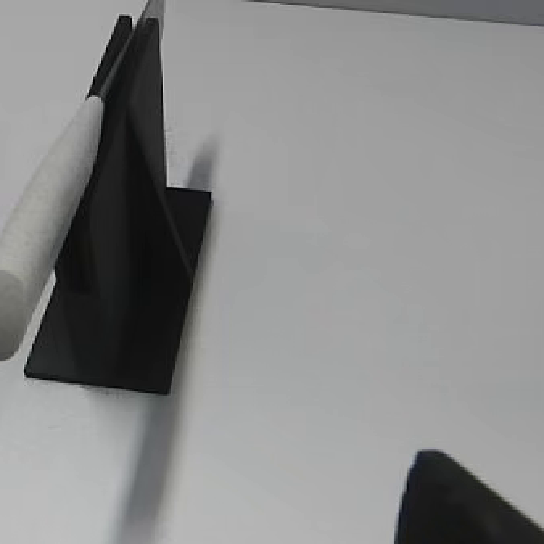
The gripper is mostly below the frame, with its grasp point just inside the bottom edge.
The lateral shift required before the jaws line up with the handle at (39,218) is 5.5 centimetres to the left.
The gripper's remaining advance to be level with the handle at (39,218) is 18.7 centimetres.
